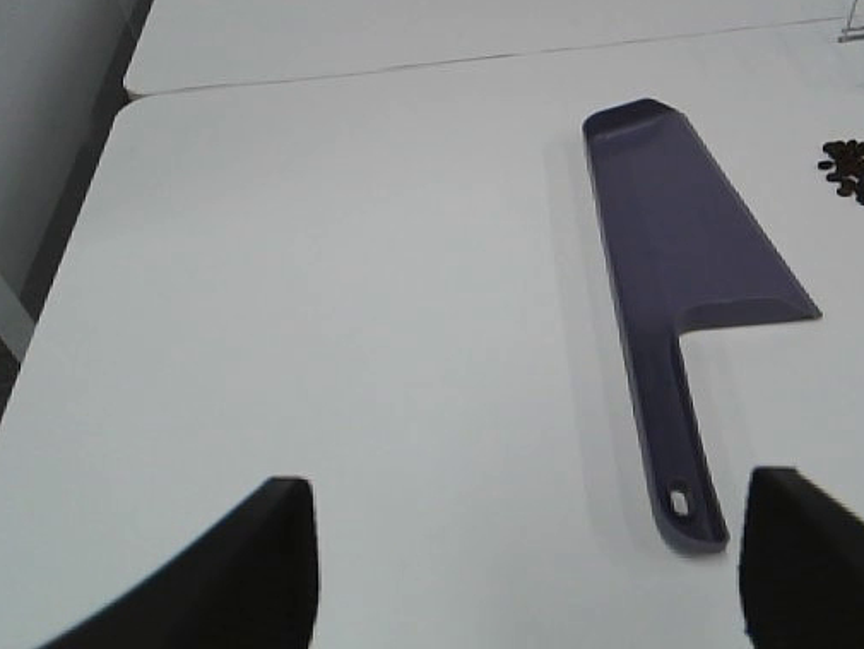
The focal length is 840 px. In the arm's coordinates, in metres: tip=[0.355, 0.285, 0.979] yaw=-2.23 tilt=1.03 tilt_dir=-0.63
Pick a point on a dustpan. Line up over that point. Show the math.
Dustpan: pixel (692, 237)
Spot straight below the gripper: below the picture
Offset right in the picture ~ 0.099 m
Offset up in the picture ~ 0.308 m
Picture right, in the arm's axes = (cos(yaw), sin(yaw)) = (cos(-2.23), sin(-2.23)) = (-0.612, -0.790)
Picture up, in the arm's axes = (-sin(yaw), cos(yaw)) = (0.790, -0.612)
Move = offset right * picture right + offset up * picture up = 0.099 * (-0.612, -0.790) + 0.308 * (0.790, -0.612) = (0.183, -0.267) m
New position = tip + move = (0.355, 0.285) + (0.183, -0.267) = (0.538, 0.018) m
Length of the move = sqrt(0.183**2 + (-0.267)**2) = 0.324 m
Lined up to begin with (within 0.02 m)? 0.324 >= 0.02, so no
